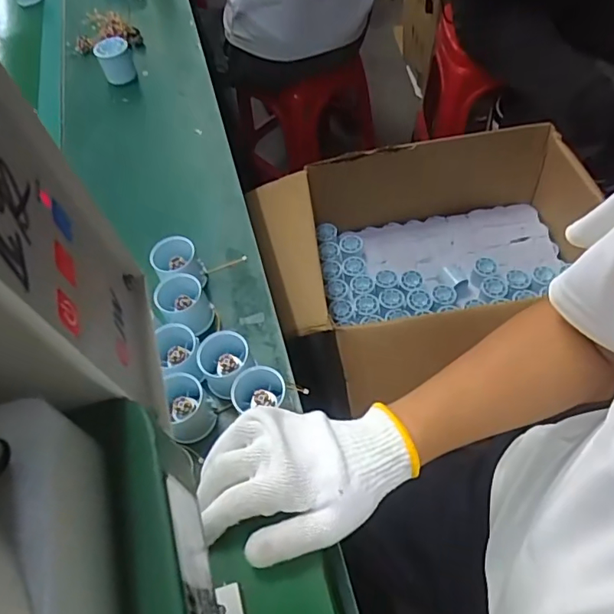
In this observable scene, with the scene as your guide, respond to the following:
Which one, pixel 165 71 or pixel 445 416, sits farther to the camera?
pixel 165 71

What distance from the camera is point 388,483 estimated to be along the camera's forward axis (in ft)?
1.324

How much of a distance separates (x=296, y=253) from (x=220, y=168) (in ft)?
1.232

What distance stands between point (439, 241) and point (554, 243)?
28.1 centimetres

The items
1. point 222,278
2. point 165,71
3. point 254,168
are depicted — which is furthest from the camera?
point 254,168

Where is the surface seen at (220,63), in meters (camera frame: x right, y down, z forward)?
(-0.239, -0.668, 1.407)

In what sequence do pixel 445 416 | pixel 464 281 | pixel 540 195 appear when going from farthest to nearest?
pixel 540 195 → pixel 464 281 → pixel 445 416

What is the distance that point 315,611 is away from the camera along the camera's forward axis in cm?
36.8

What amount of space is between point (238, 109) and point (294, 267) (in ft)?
2.790

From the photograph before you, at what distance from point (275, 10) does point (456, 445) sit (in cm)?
110.1

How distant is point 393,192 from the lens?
4.473 ft

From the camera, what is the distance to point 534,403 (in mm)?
433

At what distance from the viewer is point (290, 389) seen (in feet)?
1.748

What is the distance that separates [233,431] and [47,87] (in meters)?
0.881

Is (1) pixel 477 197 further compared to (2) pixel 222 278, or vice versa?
(1) pixel 477 197

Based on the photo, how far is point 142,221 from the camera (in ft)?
2.341

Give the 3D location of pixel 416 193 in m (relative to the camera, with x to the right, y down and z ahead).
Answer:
(0.297, -0.307, 1.383)

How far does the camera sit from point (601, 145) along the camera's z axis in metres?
1.196

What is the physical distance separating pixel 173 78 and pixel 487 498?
836mm

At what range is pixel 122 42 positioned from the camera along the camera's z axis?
0.889 metres

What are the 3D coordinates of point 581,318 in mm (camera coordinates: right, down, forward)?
(212, 9, 395)

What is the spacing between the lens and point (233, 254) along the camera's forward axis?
2.122ft

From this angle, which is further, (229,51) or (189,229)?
(229,51)
